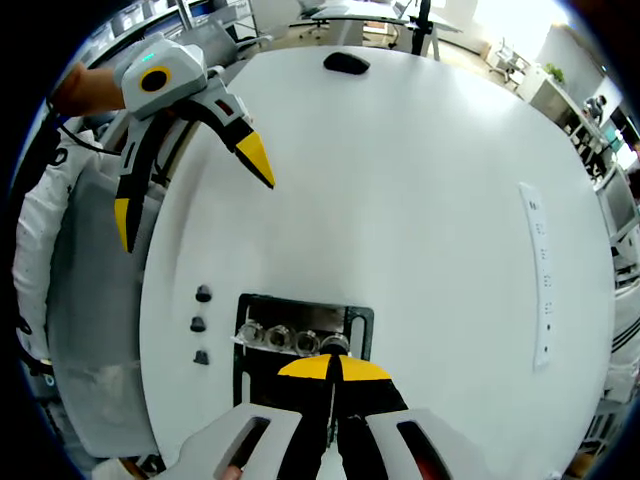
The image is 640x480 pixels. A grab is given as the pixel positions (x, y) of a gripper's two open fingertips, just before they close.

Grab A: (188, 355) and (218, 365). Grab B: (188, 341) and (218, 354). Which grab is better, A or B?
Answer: A

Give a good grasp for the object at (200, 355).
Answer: [[194, 366], [209, 350]]

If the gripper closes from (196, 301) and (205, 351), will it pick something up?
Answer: No

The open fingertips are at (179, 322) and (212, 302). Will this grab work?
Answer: No

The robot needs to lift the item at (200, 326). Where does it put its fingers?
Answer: [[184, 335], [217, 317]]

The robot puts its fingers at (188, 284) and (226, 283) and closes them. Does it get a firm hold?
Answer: No

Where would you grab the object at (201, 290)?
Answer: [[193, 293], [219, 295]]

